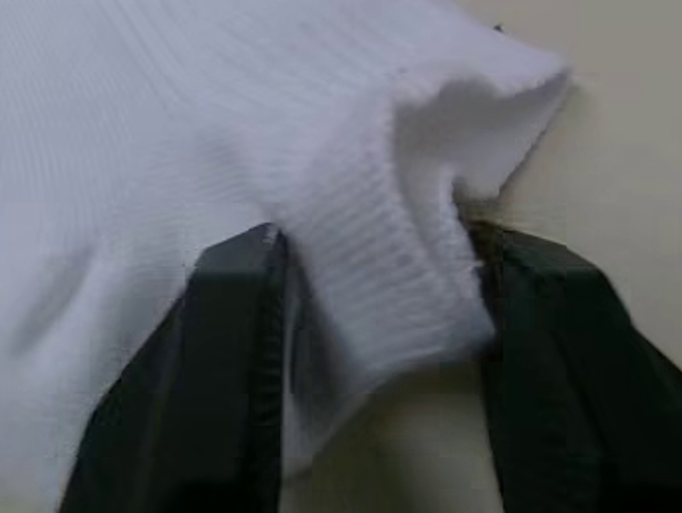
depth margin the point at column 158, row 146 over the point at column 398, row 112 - 0.02 m
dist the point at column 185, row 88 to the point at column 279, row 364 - 0.05 m
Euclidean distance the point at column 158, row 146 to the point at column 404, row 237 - 0.04 m
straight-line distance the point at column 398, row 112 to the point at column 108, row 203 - 0.04 m
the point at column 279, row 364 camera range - 0.07 m
